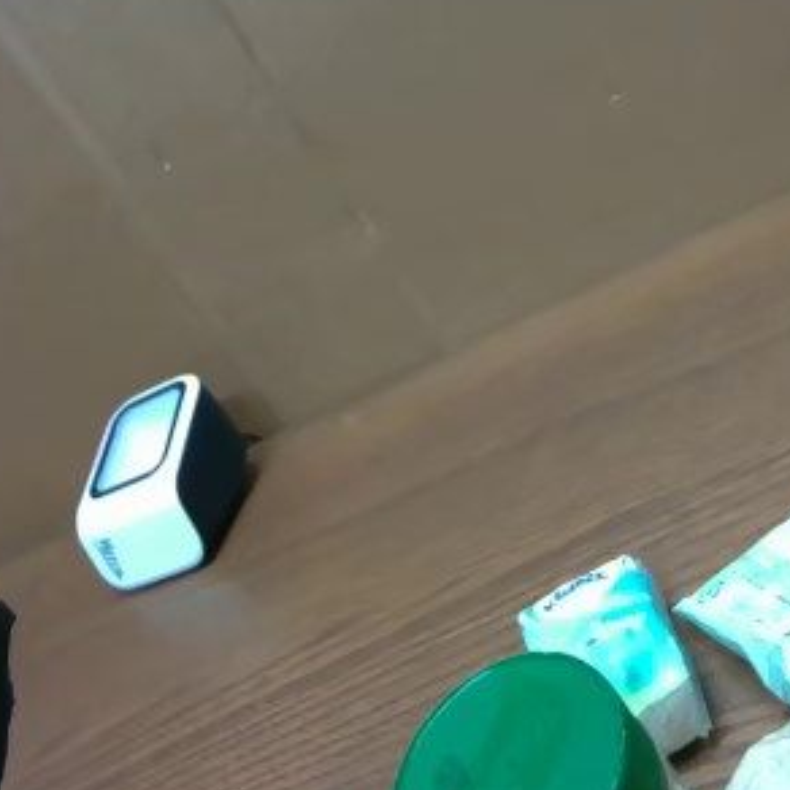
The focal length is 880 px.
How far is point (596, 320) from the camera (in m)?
0.582
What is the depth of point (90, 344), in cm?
68.7
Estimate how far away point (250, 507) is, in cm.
61.3
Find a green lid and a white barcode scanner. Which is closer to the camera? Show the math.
Green lid: at (528, 739), depth ≈ 21.7 cm
White barcode scanner: at (169, 480), depth ≈ 56.1 cm
Comparison: 21.7 < 56.1
Closer: green lid
